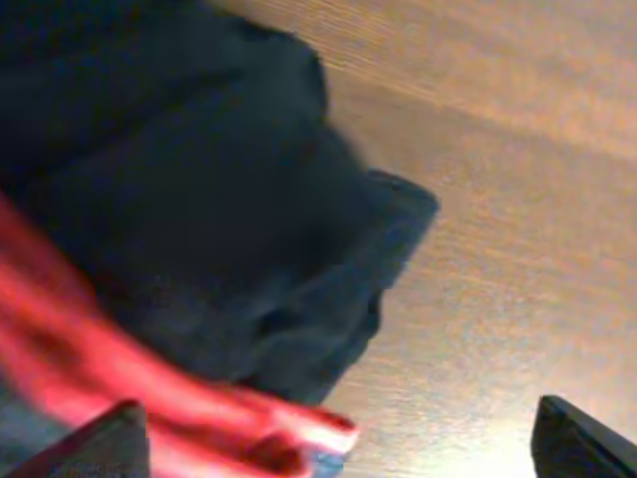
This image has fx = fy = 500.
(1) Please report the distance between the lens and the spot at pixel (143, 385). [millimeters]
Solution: About 116 mm
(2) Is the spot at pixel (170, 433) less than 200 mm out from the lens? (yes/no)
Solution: Yes
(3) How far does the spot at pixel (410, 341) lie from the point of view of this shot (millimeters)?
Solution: About 275 mm
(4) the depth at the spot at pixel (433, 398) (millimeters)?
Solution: About 276 mm
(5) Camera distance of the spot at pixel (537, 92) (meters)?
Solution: About 0.300 m
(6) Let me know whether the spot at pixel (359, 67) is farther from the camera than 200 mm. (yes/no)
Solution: Yes
